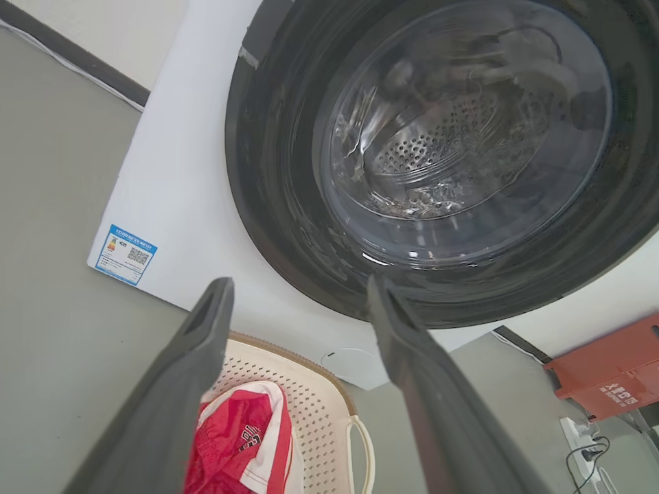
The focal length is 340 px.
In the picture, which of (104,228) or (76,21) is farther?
(76,21)

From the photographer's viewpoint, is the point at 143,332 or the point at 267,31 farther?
the point at 143,332

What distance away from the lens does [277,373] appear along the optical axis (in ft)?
1.719

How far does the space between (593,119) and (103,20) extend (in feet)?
3.273

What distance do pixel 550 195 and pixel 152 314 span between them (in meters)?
0.606

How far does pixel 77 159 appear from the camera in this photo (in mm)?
631

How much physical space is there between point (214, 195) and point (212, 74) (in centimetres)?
14.3

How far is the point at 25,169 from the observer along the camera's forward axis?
546mm

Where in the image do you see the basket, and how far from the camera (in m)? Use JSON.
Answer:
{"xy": [318, 405], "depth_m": 0.549}

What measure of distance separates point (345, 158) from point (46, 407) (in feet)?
1.579

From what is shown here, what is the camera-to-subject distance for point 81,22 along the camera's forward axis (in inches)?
29.59

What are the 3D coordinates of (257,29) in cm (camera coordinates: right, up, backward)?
(-6.3, 19.2, -28.4)

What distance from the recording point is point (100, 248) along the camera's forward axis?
471 millimetres

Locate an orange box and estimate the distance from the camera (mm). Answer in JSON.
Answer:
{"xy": [629, 366], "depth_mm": 1324}

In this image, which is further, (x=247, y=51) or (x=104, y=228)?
(x=104, y=228)

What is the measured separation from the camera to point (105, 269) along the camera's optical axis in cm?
49.8

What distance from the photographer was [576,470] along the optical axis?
1.121 meters

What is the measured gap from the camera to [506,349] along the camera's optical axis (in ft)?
4.436

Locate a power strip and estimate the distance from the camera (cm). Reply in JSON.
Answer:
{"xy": [582, 436], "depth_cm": 123.5}

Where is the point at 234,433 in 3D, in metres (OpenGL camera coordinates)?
(-0.127, -0.249, -0.445)
